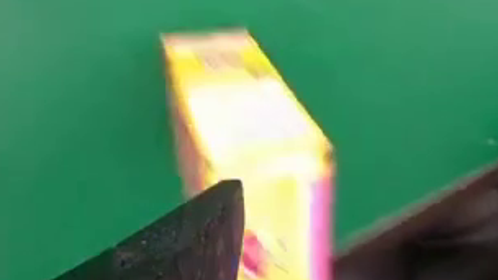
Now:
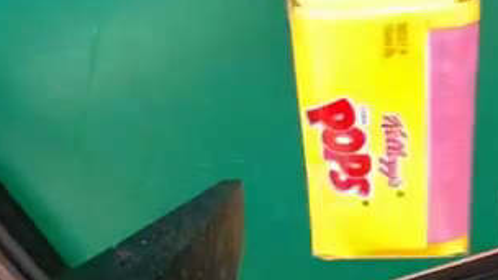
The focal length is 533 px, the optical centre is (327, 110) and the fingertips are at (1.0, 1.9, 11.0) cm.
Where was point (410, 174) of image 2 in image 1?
[290, 260]
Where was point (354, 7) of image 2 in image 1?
[252, 169]
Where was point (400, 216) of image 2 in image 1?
out of view
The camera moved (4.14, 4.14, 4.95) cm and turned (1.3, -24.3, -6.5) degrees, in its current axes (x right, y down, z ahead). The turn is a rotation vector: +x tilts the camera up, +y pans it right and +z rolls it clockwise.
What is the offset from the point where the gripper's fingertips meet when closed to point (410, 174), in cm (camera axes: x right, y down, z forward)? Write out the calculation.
In image 1: (290, 260)
Lens distortion: small
Without the rotation = (290, 260) rotated by (-1.3, 24.3, 6.5) degrees = (505, 290)
Parallax in y = 290 - 174 = 116 px
Pixels from centre = 290 - 110 = 180 px
Depth = (focal length · move down - pixels from centre · move ahead) / parallax = (533 · 4.14 - 180 · 4.95) / 116 = (2206.62 - 891) / 116 = 1315.62 / 116 = 11.3 cm
Right of the camera = (x - centre x) · depth / focal length = (410 - 327) · 11.3 / 533 = 1.8 cm
Down from the camera = (y - centre y) · depth / focal length = (174 - 110) · 11.3 / 533 = 1.4 cm
From the fingertips = (right, down, depth) - fingertips = (1.8, 1.4, 11.3) - (1.0, 1.9, 11.0) = (0.8, -0.5, 0.3) cm
Between the fingers? maybe
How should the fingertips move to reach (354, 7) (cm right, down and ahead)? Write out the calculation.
In image 1: (252, 169)
Lens distortion: small
Without the rotation = (252, 169) rotated by (-1.3, 24.3, 6.5) degrees = (475, 187)
Parallax in y = 187 - 7 = 180 px
Pixels from centre = 187 - 110 = 77 px
Depth = (focal length · move down - pixels from centre · move ahead) / parallax = (533 · 4.14 - 77 · 4.95) / 180 = (2206.62 - 381.15) / 180 = 1825.47 / 180 = 10.1 cm
Right of the camera = (x - centre x) · depth / focal length = (354 - 327) · 10.1 / 533 = 0.5 cm
Down from the camera = (y - centre y) · depth / focal length = (7 - 110) · 10.1 / 533 = -2.0 cm
From the fingertips = (right, down, depth) - fingertips = (0.5, -2.0, 10.1) - (1.0, 1.9, 11.0) = (-0.5, -3.9, -0.9) cm
Between the fingers? no
